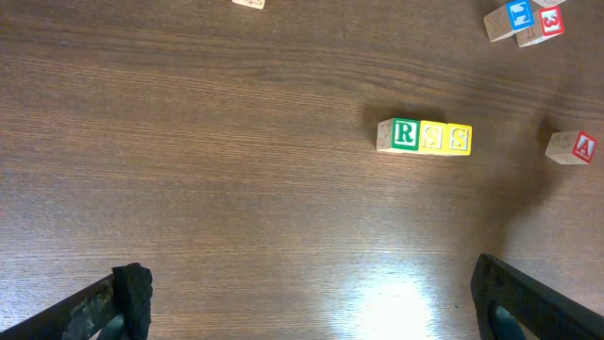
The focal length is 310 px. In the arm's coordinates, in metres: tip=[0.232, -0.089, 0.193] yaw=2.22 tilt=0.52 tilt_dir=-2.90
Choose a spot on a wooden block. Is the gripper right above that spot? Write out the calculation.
Wooden block: at (571, 146)
Spot straight below the gripper: (253, 209)
Offset right in the image ≈ 0.360 m
Offset up in the image ≈ 0.068 m
Image right, in the arm's axes = (cos(yaw), sin(yaw)) = (cos(2.22), sin(2.22)) = (-0.605, 0.797)
Image up, in the arm's axes = (-sin(yaw), cos(yaw)) = (-0.797, -0.605)
Move = offset right × image right + offset up × image up = 0.360 × (-0.605, 0.797) + 0.068 × (-0.797, -0.605) = (-0.272, 0.246) m
Goal = tip + move = (0.232, -0.089) + (-0.272, 0.246) = (-0.040, 0.157) m
Length of the move = √((-0.272)² + 0.246²) = 0.367 m
Lined up (within 0.02 m)? 0.367 ≥ 0.02, so no
